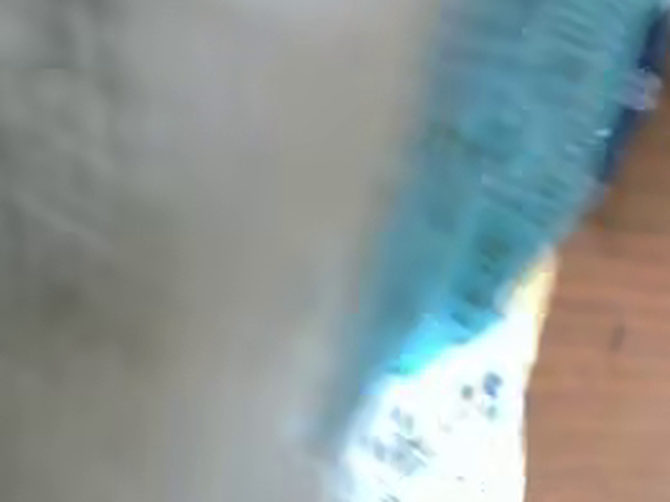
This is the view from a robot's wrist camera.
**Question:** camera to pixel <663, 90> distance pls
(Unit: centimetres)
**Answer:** 11.3

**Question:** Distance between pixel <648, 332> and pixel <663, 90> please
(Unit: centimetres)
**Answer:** 4.0

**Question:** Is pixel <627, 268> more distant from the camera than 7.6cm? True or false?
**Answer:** true

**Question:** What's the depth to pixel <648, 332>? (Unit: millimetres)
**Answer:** 133

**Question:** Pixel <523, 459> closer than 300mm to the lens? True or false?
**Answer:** true

